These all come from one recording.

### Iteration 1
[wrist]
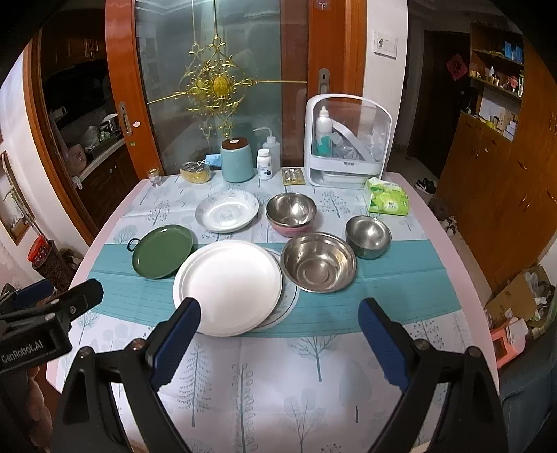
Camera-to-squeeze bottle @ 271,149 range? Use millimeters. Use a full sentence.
The squeeze bottle @ 271,149 lies at roughly 677 millimeters from the camera.

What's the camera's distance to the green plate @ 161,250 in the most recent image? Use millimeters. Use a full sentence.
The green plate @ 161,250 in the most recent image has a depth from the camera of 484 millimeters.


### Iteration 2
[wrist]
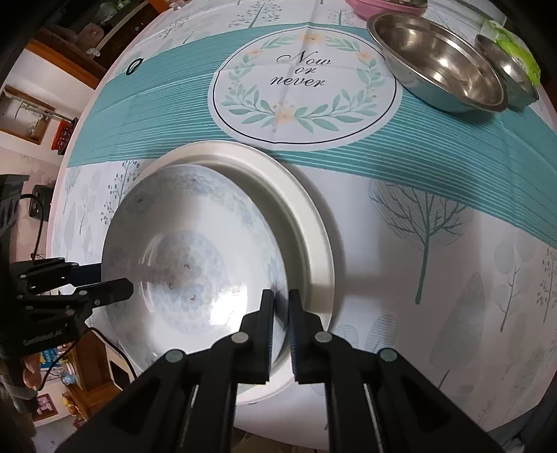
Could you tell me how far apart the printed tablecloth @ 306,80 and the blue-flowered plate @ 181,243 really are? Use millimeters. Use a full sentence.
The printed tablecloth @ 306,80 and the blue-flowered plate @ 181,243 are 186 millimeters apart.

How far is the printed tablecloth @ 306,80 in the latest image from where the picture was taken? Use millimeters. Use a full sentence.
From where the picture was taken, the printed tablecloth @ 306,80 in the latest image is about 160 millimeters away.

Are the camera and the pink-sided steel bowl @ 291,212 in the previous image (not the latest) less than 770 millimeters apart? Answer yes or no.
yes


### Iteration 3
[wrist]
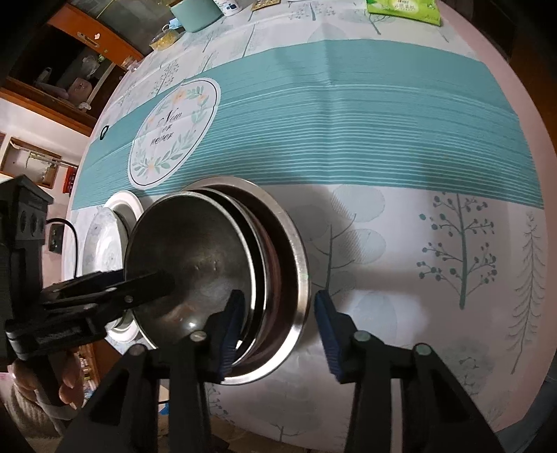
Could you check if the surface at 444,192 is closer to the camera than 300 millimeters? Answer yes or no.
yes

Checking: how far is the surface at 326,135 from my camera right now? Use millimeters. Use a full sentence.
Along the camera's viewing axis, the surface at 326,135 is 171 millimeters out.


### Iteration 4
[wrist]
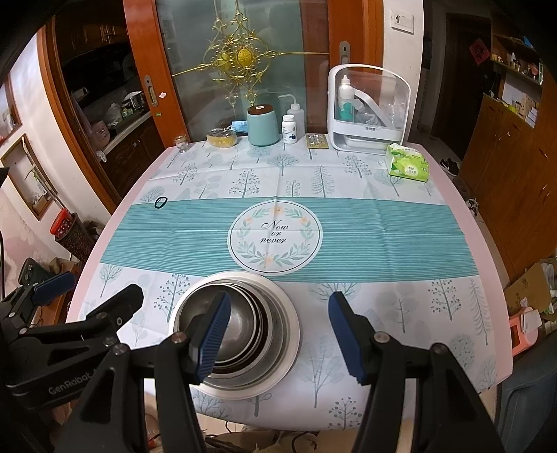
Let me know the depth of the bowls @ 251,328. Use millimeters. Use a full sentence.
The estimated depth of the bowls @ 251,328 from the camera is 253 millimeters.

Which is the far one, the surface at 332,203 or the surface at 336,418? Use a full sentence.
From the camera's viewpoint, the farther of the surface at 332,203 and the surface at 336,418 is the surface at 332,203.

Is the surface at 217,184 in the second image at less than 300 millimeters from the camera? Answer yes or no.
yes

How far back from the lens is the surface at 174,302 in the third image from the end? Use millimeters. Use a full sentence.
The z-distance from the camera to the surface at 174,302 in the third image from the end is 154 millimeters.

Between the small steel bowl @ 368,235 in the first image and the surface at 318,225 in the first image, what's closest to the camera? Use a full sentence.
Between the surface at 318,225 in the first image and the small steel bowl @ 368,235 in the first image, the nearer to the camera turns out to be the small steel bowl @ 368,235 in the first image.

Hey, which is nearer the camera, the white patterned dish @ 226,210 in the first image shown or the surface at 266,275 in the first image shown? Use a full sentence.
Depth-wise, of the white patterned dish @ 226,210 in the first image shown and the surface at 266,275 in the first image shown, the nearer is the surface at 266,275 in the first image shown.

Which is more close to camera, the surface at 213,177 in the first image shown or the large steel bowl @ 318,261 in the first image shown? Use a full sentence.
Comparing the surface at 213,177 in the first image shown with the large steel bowl @ 318,261 in the first image shown, the nearer to the camera is the large steel bowl @ 318,261 in the first image shown.

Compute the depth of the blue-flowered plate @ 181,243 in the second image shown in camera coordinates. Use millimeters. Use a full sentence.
The distance from the camera to the blue-flowered plate @ 181,243 in the second image shown is 156 millimeters.

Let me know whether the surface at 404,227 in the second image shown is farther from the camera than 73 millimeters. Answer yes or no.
yes

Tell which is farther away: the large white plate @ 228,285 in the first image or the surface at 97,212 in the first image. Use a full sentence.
Between the surface at 97,212 in the first image and the large white plate @ 228,285 in the first image, the one that lies farther from the camera is the surface at 97,212 in the first image.

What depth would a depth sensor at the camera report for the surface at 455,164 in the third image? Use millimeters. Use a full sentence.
The estimated depth of the surface at 455,164 in the third image from the camera is 127 millimeters.

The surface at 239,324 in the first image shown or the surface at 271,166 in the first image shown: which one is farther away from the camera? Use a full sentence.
Measured from the camera, the farther of the surface at 239,324 in the first image shown and the surface at 271,166 in the first image shown is the surface at 271,166 in the first image shown.

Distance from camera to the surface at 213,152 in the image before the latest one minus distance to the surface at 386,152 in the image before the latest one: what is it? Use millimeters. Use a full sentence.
The depth of the surface at 213,152 in the image before the latest one minus the depth of the surface at 386,152 in the image before the latest one comes out to 62 millimeters.

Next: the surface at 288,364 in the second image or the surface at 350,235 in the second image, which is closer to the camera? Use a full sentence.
The surface at 288,364 in the second image and the surface at 350,235 in the second image differ in depth, and the closer of them is the surface at 288,364 in the second image.

